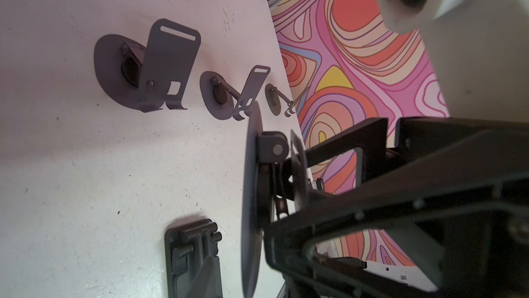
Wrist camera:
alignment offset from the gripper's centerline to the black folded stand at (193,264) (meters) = 0.058 left, 0.126 down
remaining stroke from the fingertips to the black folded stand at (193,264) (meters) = 0.093
